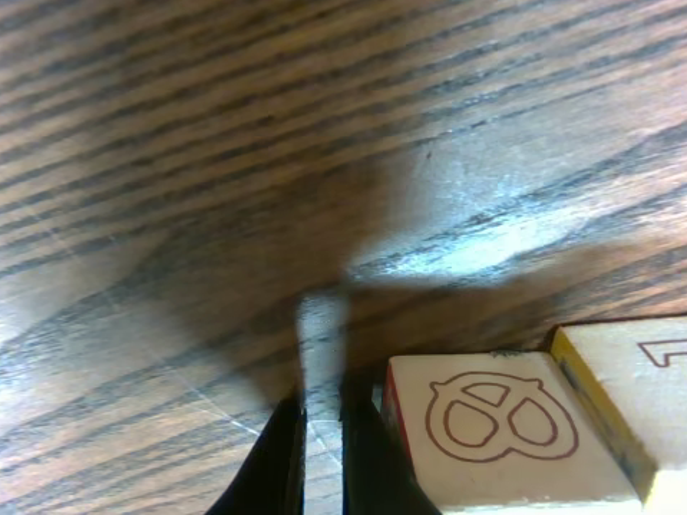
The span of the red-line drawing at <522, 390> along its longest direction is 2.3 cm.
Measured point to point, the red-line drawing at <522, 390> and the pretzel block at <484, 413> are 0.9 cm apart.
